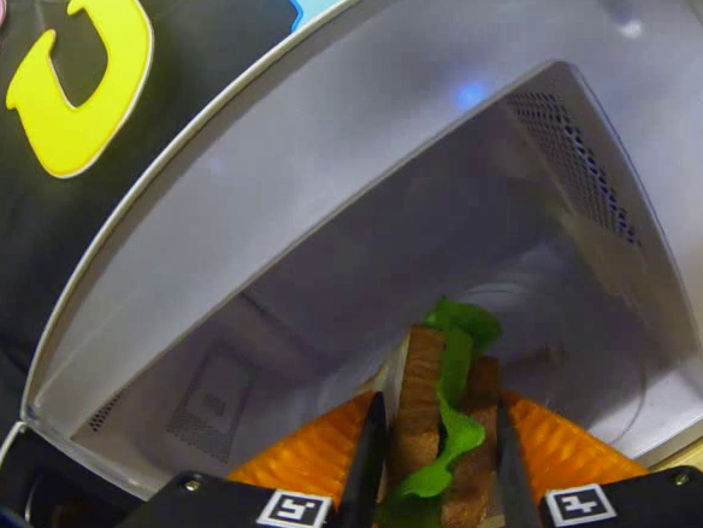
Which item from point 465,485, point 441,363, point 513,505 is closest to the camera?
point 513,505

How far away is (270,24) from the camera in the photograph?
336 mm

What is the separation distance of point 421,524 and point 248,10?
488mm

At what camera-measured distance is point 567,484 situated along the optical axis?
0.232ft

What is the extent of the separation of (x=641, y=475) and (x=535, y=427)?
4.5 centimetres

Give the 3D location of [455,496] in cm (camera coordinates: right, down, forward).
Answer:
(2.8, 8.6, 10.1)

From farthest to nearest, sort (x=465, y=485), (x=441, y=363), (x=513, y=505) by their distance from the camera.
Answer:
1. (x=441, y=363)
2. (x=465, y=485)
3. (x=513, y=505)

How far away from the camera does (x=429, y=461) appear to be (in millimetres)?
106

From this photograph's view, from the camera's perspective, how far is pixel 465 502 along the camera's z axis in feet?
0.327

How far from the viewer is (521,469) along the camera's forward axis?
3.23 inches

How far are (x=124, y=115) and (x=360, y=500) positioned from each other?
0.473m

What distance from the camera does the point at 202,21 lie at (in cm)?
33.8

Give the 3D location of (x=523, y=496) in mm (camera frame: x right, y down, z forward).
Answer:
(37, 66, 72)

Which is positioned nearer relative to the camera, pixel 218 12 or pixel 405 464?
pixel 405 464

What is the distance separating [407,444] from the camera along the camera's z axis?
0.366ft

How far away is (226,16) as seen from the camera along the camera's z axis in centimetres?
33.4

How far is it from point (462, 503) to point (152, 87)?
0.498 meters

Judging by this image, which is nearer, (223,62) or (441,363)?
(441,363)

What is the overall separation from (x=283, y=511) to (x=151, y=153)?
44.8 centimetres

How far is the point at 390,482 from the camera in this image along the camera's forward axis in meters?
0.107

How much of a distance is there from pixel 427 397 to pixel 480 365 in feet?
0.103

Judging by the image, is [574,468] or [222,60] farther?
[222,60]

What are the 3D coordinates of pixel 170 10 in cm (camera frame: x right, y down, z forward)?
(-24.4, -32.8, 33.4)
